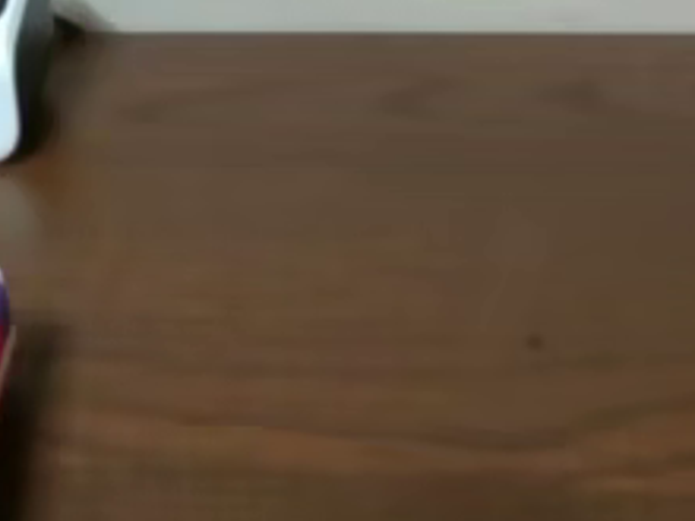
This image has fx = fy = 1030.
1. How much more depth does pixel (64,80) have than pixel (206,175)? [mm] Leave out the unit.
82
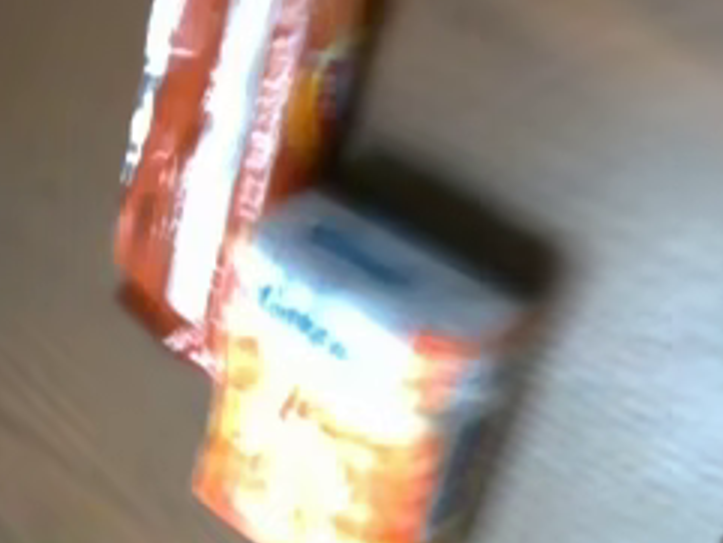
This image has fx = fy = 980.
2. How much more depth does pixel (286,451) have than pixel (571,13)? [mm] Leave out the unit.
38
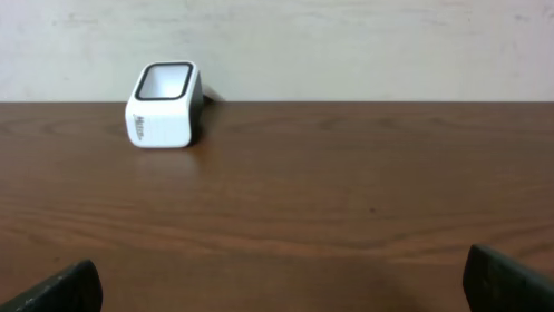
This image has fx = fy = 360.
3. How much more depth does pixel (402,146) have than pixel (172,196)? [mm] Leave out the unit.
69
